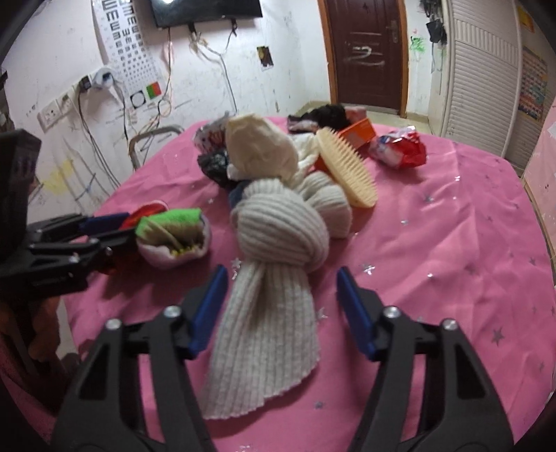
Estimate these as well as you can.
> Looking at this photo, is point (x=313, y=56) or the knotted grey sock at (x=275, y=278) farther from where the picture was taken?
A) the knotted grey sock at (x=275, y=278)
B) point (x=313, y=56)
B
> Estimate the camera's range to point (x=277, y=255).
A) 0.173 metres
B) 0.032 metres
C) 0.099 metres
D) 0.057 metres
C
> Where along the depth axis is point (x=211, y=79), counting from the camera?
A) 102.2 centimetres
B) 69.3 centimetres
A
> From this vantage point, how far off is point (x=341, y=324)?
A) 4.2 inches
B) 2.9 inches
A
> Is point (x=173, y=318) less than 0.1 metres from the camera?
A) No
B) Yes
B
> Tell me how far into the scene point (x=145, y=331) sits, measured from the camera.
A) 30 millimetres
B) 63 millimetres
B
